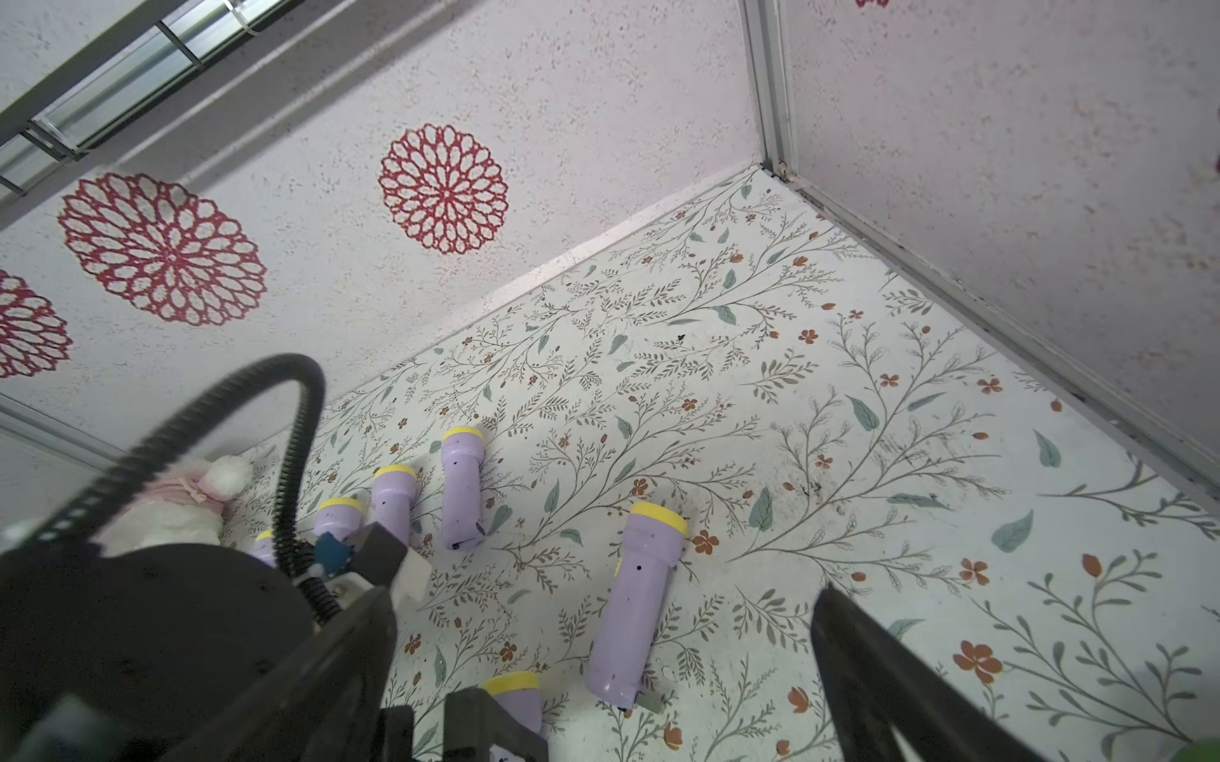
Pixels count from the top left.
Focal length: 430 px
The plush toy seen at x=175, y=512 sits 56 cm from the camera.
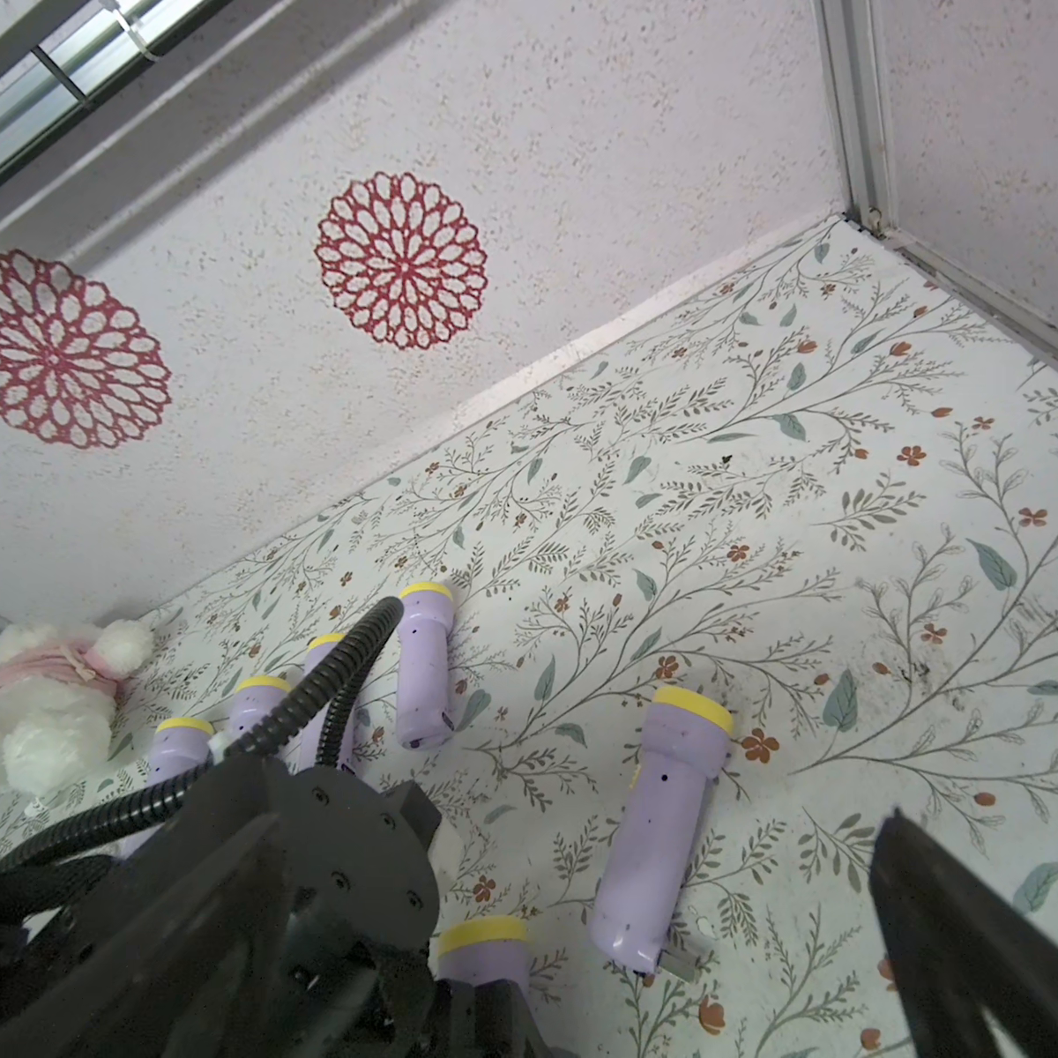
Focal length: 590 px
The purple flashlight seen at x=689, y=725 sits 31 cm from the camera.
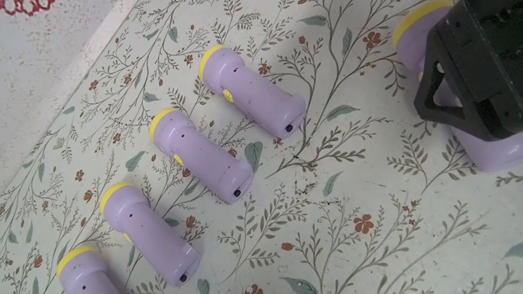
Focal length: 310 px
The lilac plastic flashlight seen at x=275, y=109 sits 28 cm from the camera.
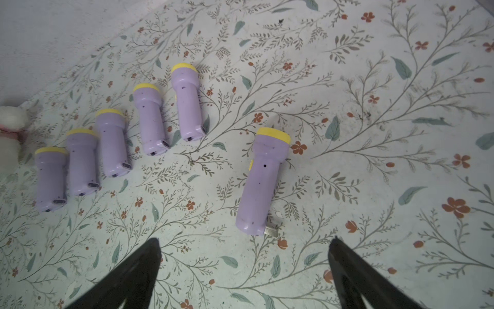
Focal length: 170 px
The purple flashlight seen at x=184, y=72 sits 28 cm from the camera.
